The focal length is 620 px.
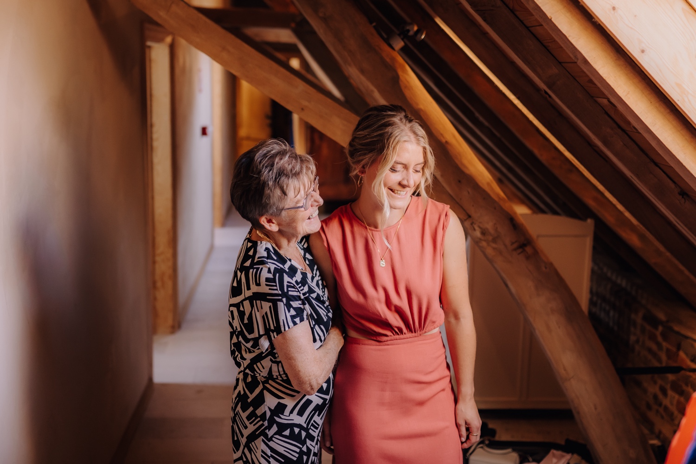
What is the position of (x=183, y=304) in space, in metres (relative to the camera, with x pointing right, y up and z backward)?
(-1.34, -0.59, -5.03)

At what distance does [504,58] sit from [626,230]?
1.19 m

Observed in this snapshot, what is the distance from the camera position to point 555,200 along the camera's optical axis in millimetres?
3732

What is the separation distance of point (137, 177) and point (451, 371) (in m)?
2.21

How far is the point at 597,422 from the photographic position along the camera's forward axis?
2.53 m

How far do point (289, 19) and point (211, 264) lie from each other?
11.3ft

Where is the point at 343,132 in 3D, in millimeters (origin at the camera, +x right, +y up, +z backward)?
(-18, 399, -2480)

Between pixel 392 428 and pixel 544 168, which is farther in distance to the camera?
pixel 544 168

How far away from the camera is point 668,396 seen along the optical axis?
3.22 meters

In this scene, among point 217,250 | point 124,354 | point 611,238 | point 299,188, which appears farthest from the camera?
point 217,250

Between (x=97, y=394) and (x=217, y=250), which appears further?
(x=217, y=250)

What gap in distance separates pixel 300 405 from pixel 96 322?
117cm

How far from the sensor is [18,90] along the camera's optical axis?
1695 millimetres

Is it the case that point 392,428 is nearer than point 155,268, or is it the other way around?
point 392,428

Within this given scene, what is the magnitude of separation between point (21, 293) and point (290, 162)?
0.85 metres

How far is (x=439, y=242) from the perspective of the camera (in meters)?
1.73

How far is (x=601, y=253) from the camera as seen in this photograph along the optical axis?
4.30 meters

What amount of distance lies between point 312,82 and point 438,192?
69 cm

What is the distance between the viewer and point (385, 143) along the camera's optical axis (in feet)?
5.32

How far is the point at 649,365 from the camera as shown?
136 inches

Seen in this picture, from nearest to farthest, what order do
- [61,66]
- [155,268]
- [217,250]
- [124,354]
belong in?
[61,66]
[124,354]
[155,268]
[217,250]

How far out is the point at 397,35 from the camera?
271 cm

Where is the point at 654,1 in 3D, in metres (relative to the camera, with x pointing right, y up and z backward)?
(0.70, 0.53, -1.41)
